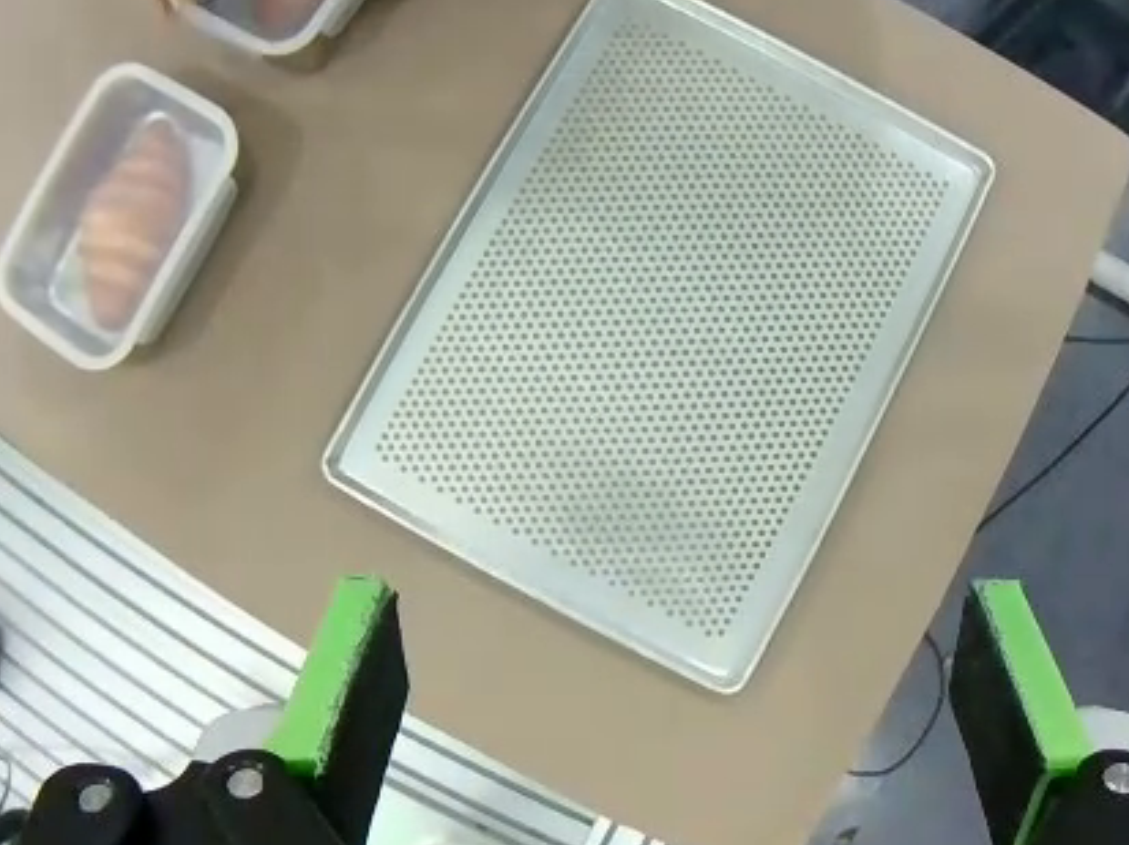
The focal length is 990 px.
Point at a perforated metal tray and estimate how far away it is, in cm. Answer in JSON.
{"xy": [632, 381], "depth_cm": 63.9}
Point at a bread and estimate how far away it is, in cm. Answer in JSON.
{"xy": [135, 211], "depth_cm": 60.5}
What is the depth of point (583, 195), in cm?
65.5
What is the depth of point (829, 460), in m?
0.636
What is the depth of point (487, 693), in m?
0.604
